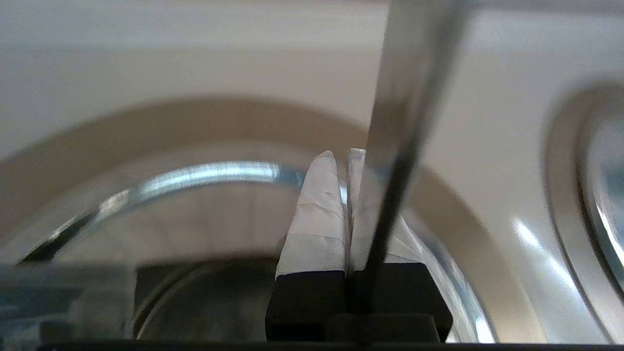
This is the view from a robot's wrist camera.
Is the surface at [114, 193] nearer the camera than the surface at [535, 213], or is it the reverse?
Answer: the surface at [114, 193]
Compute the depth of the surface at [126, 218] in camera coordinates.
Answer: 14.6 centimeters
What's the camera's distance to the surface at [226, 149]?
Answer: 17.2 centimeters
